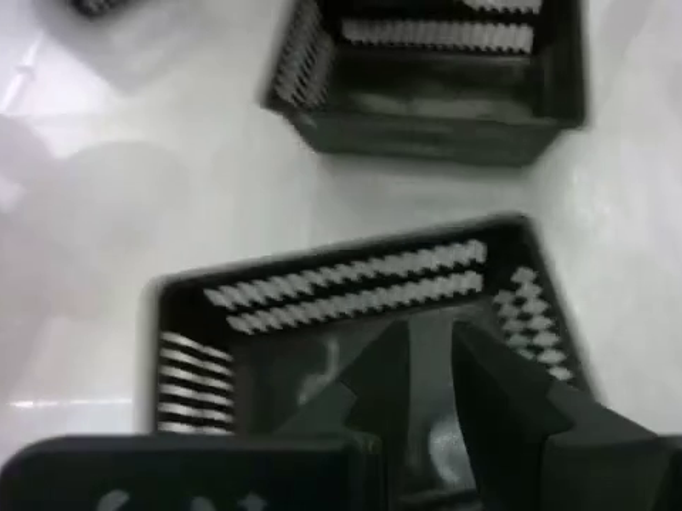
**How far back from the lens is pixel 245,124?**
295 millimeters

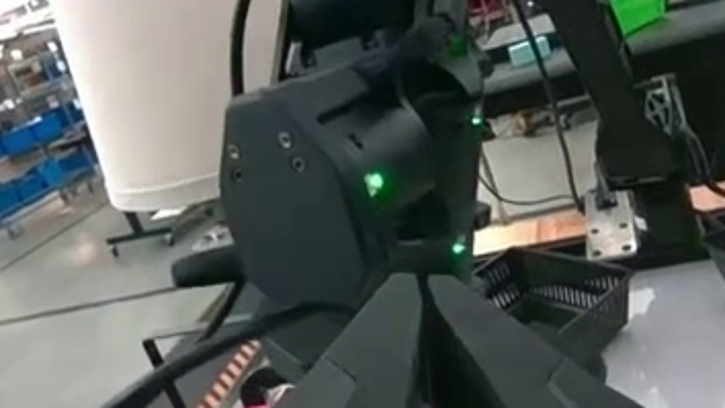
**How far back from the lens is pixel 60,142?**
5179 millimeters

